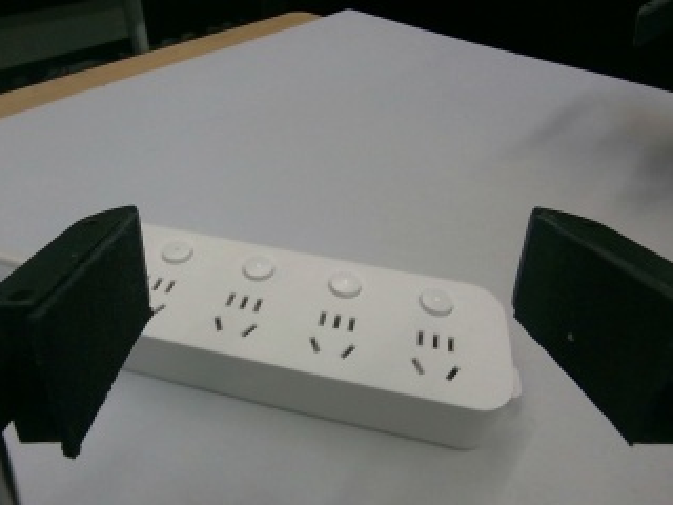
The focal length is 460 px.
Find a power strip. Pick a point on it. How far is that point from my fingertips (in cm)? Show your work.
Where the fingertips would meet: at (339, 260), depth ≈ 11.2 cm
Power strip: at (316, 333), depth ≈ 19.4 cm
Forward = object depth - fingertip depth = 19.4 - 11.2 = 8.2 cm
Right of the fingertips ≈ -0.2 cm
Down from the fingertips ≈ 3.2 cm
Distance = √(forward² + right² + down²) = √(8.2² + (-0.2)² + 3.2²) = 8.8 cm
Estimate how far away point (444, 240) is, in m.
0.289
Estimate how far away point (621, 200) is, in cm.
32.8
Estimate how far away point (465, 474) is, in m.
0.181
